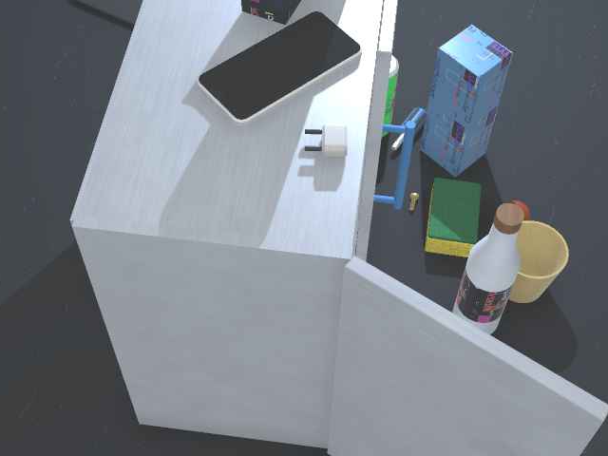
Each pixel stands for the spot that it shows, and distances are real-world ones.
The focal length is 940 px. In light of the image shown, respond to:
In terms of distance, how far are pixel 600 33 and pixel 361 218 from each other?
63.3cm

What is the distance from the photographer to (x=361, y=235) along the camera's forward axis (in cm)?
115.2

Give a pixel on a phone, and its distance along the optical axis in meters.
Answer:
(278, 67), 0.867 meters

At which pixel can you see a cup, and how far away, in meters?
[538,260], 1.230 meters

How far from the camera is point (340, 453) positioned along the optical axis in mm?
1072

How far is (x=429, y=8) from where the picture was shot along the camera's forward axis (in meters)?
1.531

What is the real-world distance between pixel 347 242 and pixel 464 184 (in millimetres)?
546

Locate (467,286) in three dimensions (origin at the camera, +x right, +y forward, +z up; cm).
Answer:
(19.6, 111.7, -7.0)

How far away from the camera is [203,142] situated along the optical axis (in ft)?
2.710

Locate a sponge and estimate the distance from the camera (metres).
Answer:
(453, 217), 1.247 metres

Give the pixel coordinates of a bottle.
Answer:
(491,272)

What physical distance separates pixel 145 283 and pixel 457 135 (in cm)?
58.5

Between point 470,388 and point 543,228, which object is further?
point 543,228

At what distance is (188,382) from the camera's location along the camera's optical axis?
3.284ft

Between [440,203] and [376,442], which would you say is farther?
[440,203]

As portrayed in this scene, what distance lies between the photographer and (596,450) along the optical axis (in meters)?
1.108

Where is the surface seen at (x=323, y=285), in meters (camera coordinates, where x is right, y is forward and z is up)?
(0.017, 0.798, -0.049)

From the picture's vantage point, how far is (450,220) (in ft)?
4.081

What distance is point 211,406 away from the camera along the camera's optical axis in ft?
3.432

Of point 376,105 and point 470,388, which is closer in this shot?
point 470,388

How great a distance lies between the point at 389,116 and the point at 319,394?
50.1 centimetres
